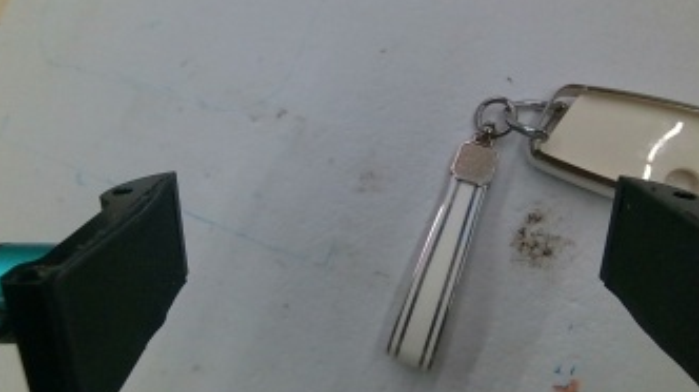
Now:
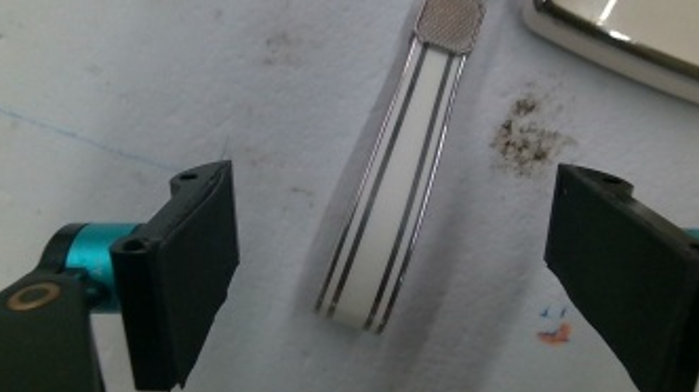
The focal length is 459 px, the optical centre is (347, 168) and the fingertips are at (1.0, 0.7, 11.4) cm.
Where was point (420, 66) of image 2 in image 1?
[455, 193]
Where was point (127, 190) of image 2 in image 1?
[273, 271]
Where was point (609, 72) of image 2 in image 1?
[595, 194]
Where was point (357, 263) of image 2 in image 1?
[413, 318]
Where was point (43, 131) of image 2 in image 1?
[226, 233]
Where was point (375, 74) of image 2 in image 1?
[430, 197]
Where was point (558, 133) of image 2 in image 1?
[561, 237]
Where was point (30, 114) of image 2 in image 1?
[220, 223]
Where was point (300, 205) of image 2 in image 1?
[380, 283]
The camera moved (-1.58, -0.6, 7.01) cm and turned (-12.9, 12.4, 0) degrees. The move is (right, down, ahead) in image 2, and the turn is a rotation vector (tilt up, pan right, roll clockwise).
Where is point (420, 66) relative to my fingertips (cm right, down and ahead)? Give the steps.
Same point in image 1: (455, 193)
Lens distortion: small
With the camera's turn undone = (455, 193) rotated by (12.9, -12.4, 0) degrees = (354, 89)
Shift in x = 354 - 420 = -66 px
Pixels from centre = 354 - 347 = 7 px
Depth = (focal length * move right - pixels from centre * move ahead) / shift = (459 * (-1.58) - 7 * 7.01) / (-66) = (-725.22 - 49.07) / (-66) = -774.29 / (-66) = 11.7 cm
Right of the camera = (x - centre x) * depth / focal length = (420 - 347) * 11.7 / 459 = 1.9 cm
Down from the camera = (y - centre y) * depth / focal length = (66 - 168) * 11.7 / 459 = -2.6 cm
From the fingertips = (right, down, depth) - fingertips = (1.9, -2.6, 11.7) - (1.0, 0.7, 11.4) = (0.9, -3.3, 0.3) cm
Between the fingers? no
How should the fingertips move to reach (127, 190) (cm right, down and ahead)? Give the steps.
Same point in image 1: (273, 271)
Lens distortion: small
With the camera's turn undone = (273, 271) rotated by (12.9, -12.4, 0) degrees = (169, 169)
Shift in x = 169 - 127 = 42 px
Pixels from centre = 169 - 347 = -178 px
Depth = (focal length * move right - pixels from centre * move ahead) / shift = (459 * (-1.58) - (-178) * 7.01) / 42 = (-725.22 - (-1247.78)) / 42 = 522.56 / 42 = 12.4 cm
Right of the camera = (x - centre x) * depth / focal length = (127 - 347) * 12.4 / 459 = -5.9 cm
Down from the camera = (y - centre y) * depth / focal length = (190 - 168) * 12.4 / 459 = 0.6 cm
From the fingertips = (right, down, depth) - fingertips = (-5.9, 0.6, 12.4) - (1.0, 0.7, 11.4) = (-6.9, -0.1, 1.0) cm
Between the fingers? no
